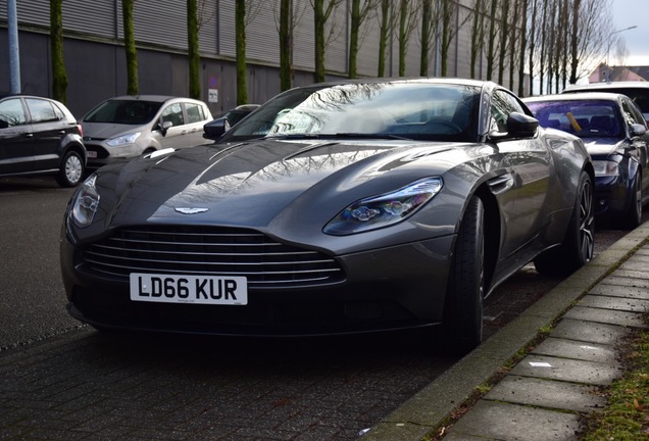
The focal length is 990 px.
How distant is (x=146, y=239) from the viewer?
13.6 ft

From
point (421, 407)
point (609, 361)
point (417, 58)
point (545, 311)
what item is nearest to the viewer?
point (421, 407)

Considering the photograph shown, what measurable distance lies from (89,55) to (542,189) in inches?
977

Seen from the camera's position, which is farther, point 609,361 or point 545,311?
point 545,311

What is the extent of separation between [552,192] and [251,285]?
288cm

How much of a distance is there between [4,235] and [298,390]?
244 inches

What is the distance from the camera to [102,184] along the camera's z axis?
185 inches

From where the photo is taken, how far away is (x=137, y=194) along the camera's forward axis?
4.41m

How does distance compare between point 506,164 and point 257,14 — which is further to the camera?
point 257,14

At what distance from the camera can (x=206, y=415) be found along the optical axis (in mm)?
3688

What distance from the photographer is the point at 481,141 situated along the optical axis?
5.29m

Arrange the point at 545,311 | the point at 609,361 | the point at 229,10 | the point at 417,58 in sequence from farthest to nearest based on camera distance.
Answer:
the point at 417,58 > the point at 229,10 > the point at 545,311 > the point at 609,361

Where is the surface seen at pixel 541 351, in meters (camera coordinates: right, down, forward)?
(0.93, 0.56, 4.25)

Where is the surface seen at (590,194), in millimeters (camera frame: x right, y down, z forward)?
(1987, -195, 7391)

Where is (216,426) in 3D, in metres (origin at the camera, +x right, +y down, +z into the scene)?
(-0.39, 0.74, 3.57)

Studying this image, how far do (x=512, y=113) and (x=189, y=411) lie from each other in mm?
2867

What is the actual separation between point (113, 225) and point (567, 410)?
2.03 metres

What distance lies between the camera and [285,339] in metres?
4.10

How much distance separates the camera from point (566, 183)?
21.7ft

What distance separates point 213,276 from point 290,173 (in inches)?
27.5

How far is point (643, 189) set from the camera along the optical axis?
11.2 m

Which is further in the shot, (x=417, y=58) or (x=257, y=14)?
(x=417, y=58)

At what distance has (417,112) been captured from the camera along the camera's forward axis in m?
5.45
